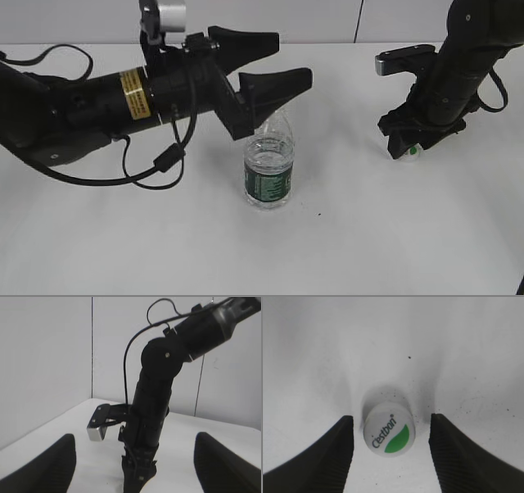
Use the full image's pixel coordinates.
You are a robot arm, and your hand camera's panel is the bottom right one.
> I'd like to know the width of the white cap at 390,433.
around 29 millimetres
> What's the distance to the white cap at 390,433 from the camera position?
around 112 millimetres
